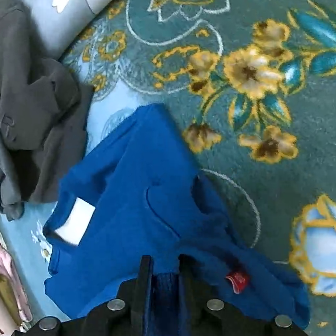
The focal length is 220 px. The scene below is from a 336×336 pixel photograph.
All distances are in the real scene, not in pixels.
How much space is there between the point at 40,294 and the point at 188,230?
553mm

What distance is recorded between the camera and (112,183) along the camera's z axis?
20.7cm

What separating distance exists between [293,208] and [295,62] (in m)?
0.11

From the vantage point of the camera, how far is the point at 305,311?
130 mm

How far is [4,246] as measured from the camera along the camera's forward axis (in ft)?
1.80

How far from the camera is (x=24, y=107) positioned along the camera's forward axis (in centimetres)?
19.7

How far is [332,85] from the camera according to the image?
0.12 metres

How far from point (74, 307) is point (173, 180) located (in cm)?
27.9

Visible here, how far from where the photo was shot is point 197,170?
6.77 inches

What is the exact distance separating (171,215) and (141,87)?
12.3 centimetres

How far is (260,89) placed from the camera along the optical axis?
15.0cm

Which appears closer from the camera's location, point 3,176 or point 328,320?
point 328,320

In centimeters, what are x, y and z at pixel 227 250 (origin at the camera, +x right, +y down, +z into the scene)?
(4.3, 5.7, 14.3)

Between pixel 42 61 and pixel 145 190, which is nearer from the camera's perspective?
pixel 145 190

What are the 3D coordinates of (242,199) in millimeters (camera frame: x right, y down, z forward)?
(61, 25, 172)

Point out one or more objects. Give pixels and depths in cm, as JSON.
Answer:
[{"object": "crumpled grey garment", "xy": [11, 108], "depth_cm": 19.7}, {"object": "teal bedspread", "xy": [319, 93], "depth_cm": 12.7}]

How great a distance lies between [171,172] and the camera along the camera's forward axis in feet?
0.59
